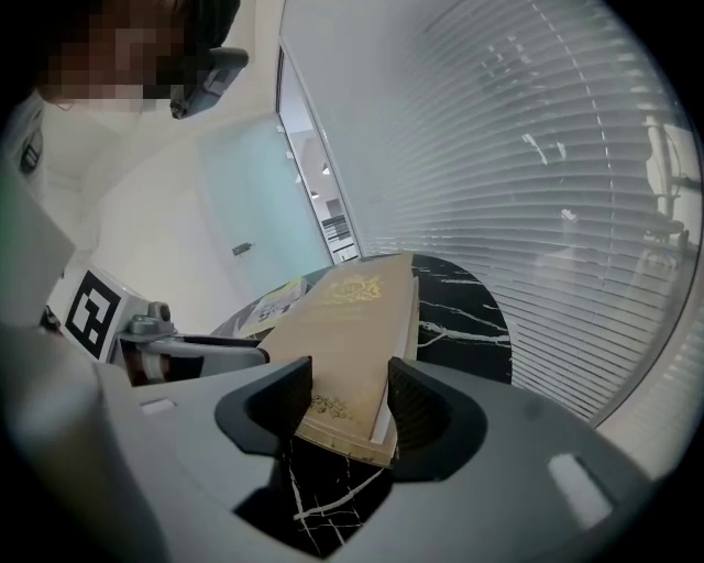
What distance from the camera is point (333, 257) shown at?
6.195 feet

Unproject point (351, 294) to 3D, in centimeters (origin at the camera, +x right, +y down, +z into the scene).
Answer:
(0.0, 1.5, 15.1)

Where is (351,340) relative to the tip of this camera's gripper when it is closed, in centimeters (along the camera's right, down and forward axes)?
(0.7, -0.9, 0.8)

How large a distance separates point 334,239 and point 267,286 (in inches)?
41.33

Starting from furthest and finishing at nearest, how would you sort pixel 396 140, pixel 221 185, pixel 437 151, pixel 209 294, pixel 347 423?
pixel 209 294 > pixel 221 185 > pixel 396 140 > pixel 437 151 > pixel 347 423

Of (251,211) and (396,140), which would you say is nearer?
(396,140)

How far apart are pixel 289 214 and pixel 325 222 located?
0.532m

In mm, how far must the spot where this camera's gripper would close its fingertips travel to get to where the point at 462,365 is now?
140

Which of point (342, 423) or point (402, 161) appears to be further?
point (402, 161)

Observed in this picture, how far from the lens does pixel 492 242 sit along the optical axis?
0.299m

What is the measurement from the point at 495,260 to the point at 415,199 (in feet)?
0.910

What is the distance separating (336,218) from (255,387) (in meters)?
2.203

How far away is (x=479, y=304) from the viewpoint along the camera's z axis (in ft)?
0.709

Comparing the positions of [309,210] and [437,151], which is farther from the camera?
[309,210]

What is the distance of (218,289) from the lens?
142.8 centimetres

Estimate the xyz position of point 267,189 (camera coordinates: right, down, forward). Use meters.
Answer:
(-0.837, -0.888, 1.444)

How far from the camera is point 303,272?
1749 mm

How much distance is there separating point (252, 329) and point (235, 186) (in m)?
1.637

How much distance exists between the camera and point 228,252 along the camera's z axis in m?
1.405

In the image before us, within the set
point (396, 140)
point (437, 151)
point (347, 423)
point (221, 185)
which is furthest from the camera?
point (221, 185)

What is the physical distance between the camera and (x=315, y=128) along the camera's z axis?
0.712m

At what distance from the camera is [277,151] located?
1394 millimetres

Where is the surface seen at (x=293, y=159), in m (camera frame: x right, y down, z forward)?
(-0.615, -1.249, 1.480)

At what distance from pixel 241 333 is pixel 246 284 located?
1.383 meters

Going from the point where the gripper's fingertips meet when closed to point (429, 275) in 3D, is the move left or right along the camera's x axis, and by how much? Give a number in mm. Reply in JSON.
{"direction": "right", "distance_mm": 184}

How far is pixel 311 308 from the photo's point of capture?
15.4 centimetres

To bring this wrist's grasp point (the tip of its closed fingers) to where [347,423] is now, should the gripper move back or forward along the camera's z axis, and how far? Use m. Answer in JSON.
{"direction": "back", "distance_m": 0.031}
